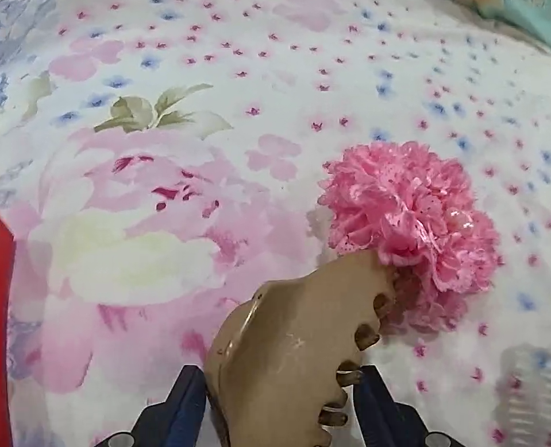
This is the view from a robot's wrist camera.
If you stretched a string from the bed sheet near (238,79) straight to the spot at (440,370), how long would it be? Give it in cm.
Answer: 21.1cm
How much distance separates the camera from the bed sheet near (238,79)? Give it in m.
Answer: 0.228m
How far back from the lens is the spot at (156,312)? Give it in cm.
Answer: 13.0cm
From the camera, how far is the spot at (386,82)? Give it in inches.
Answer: 9.5in
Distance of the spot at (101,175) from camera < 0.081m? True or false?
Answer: false
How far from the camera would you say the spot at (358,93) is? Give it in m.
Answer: 0.234m
